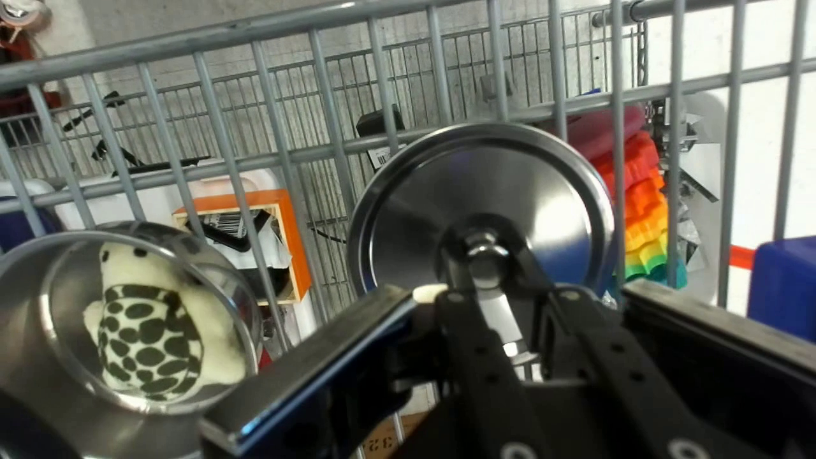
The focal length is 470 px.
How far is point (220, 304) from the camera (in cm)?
16.7
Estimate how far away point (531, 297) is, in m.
0.130
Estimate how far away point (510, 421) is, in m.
0.077
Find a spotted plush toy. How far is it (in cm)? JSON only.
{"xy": [160, 327], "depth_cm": 16.7}
